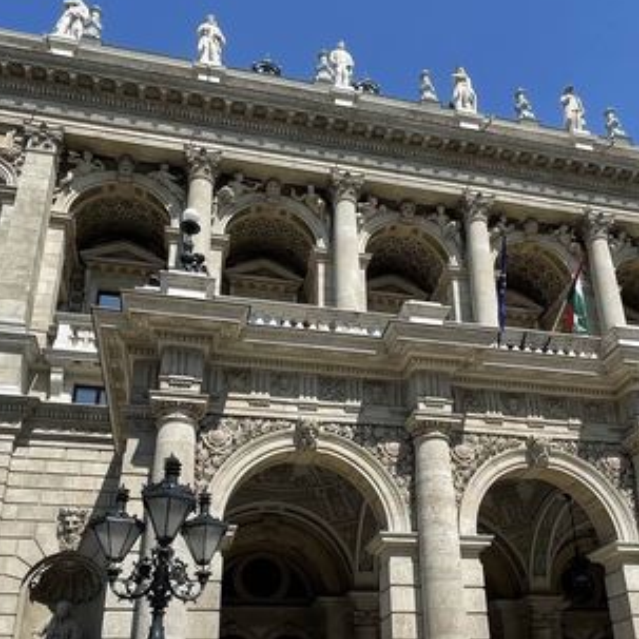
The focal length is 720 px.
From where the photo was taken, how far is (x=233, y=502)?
18638 mm

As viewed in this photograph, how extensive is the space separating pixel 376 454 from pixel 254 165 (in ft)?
46.1

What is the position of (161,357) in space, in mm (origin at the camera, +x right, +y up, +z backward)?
(-3017, -795, -14226)

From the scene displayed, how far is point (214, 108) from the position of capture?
26.2 metres

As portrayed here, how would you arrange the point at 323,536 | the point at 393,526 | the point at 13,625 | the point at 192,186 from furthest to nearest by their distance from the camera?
the point at 192,186 → the point at 323,536 → the point at 13,625 → the point at 393,526

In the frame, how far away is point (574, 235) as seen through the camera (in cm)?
2745

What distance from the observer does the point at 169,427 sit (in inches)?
523

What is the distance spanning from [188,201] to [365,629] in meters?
14.4

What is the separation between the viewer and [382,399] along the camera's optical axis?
49.4ft

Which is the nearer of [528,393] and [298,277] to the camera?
[528,393]

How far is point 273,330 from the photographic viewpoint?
14.8m

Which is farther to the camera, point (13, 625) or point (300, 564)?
point (300, 564)

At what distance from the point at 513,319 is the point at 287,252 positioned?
9.25 metres

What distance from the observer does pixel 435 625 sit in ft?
40.6

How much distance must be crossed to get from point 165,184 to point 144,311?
11.8 m

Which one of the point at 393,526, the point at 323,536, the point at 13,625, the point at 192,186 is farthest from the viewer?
the point at 192,186

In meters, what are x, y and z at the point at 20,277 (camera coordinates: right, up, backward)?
(-8.33, 1.03, -21.36)

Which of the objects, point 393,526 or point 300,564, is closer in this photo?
point 393,526

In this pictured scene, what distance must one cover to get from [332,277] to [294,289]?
3166mm

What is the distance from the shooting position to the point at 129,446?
13.5 metres

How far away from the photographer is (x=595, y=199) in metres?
27.6

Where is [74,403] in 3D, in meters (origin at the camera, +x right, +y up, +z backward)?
(-6.49, -2.34, -19.67)

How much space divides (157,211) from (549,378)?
14.9 metres
